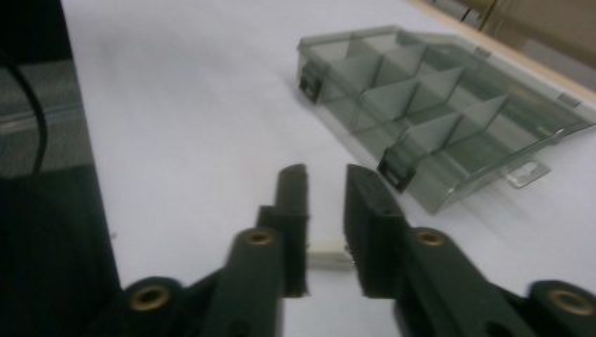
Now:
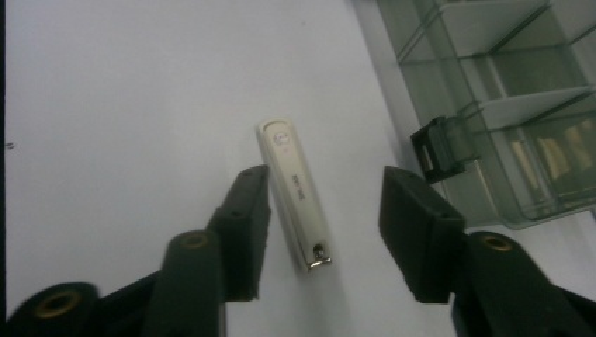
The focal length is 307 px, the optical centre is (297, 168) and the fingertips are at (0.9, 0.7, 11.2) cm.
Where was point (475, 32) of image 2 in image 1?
[389, 104]
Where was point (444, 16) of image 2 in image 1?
[367, 98]
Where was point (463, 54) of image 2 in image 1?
[389, 117]
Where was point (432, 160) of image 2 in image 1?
[396, 176]
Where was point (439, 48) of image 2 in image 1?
[374, 116]
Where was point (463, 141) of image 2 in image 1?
[405, 153]
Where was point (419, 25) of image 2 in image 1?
[355, 107]
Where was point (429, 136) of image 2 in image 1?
[387, 162]
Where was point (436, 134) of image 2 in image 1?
[390, 157]
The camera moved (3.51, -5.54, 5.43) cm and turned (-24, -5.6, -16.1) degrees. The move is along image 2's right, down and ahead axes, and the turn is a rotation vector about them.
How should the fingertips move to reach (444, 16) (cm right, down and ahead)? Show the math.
Match in image 1: (367, 98)
Lens distortion: small
Without the rotation = (367, 98) rotated by (24, 5.6, 16.1) degrees = (459, -30)
Parallax in y = -30 - 16 = -46 px
Pixels from centre = -30 - 168 = -198 px
Depth = (focal length * move down - pixels from centre * move ahead) / parallax = (307 * (-5.54) - (-198) * 5.43) / (-46) = (-1700.78 - (-1075.14)) / (-46) = -625.64 / (-46) = 13.6 cm
Right of the camera: about 6.6 cm
Down from the camera: about -6.9 cm
Offset = (right, down, depth) - fingertips = (6.6, -6.9, 13.6) - (0.9, 0.7, 11.2) = (5.7, -7.6, 2.4) cm
Would closing now pinch that exact spot? no
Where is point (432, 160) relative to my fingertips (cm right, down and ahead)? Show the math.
Match in image 1: (396, 176)
Lens distortion: small
Without the rotation = (396, 176) rotated by (24, 5.6, 16.1) degrees = (450, 76)
Parallax in y = 76 - 160 = -84 px
Pixels from centre = 76 - 168 = -92 px
Depth = (focal length * move down - pixels from centre * move ahead) / parallax = (307 * (-5.54) - (-92) * 5.43) / (-84) = (-1700.78 - (-499.56)) / (-84) = -1201.22 / (-84) = 14.3 cm
Right of the camera = (x - centre x) * depth / focal length = (432 - 297) * 14.3 / 307 = 6.3 cm
Down from the camera = (y - centre y) * depth / focal length = (160 - 168) * 14.3 / 307 = -0.4 cm
Offset = (right, down, depth) - fingertips = (6.3, -0.4, 14.3) - (0.9, 0.7, 11.2) = (5.4, -1.1, 3.1) cm
Would closing now pinch that exact spot? no
